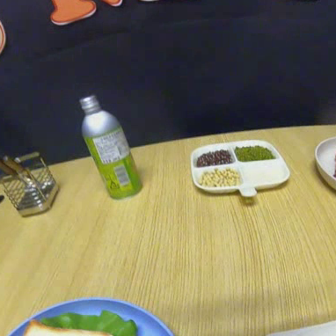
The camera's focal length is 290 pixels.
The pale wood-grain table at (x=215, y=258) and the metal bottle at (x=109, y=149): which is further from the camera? The metal bottle
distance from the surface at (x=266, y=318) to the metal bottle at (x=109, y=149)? Approx. 13.7 in
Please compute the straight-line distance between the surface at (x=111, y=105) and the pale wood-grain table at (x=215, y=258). Approx. 21.9 in
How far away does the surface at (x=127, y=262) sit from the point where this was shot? Approx. 13.9 in
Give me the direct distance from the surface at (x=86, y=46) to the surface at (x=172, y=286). Approx. 25.6 in
